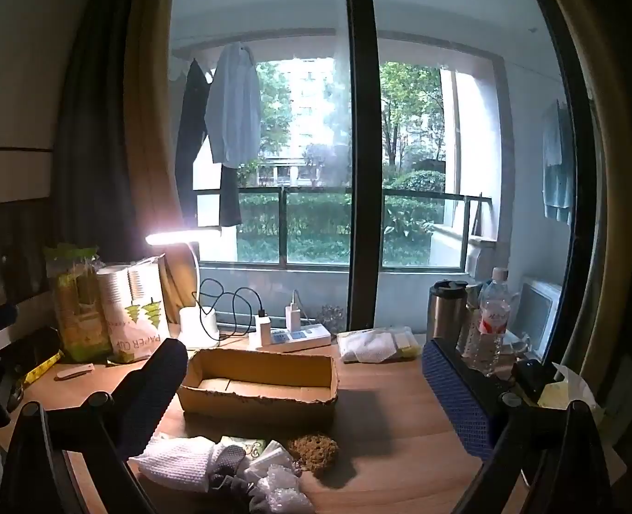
Operator: Please report the distance between the lens and point (x=331, y=114).
Robot: 708 millimetres or so.
Operator: Please report the distance between the lens and point (x=68, y=240).
Robot: 534 millimetres or so.
Operator: Please report the distance between the lens and point (x=293, y=339).
Robot: 636 millimetres or so.
Operator: Please report the distance between the lens and point (x=90, y=194).
Robot: 544 millimetres or so.
Operator: Please report the distance between the lens and point (x=106, y=281).
Robot: 458 millimetres or so.
